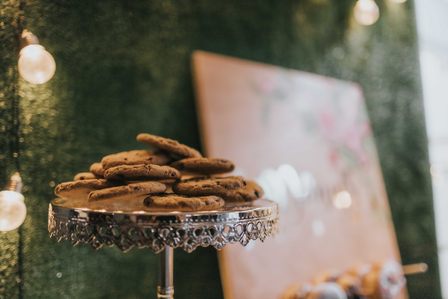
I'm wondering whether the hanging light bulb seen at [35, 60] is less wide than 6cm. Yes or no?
Yes
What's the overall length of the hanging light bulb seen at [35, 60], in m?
0.077m
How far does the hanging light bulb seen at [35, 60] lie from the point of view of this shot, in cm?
66.2cm
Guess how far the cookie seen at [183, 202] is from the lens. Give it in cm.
50.2cm
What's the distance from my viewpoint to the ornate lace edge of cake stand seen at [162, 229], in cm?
49.3cm
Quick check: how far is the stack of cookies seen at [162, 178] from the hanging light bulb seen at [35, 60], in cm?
27.5cm
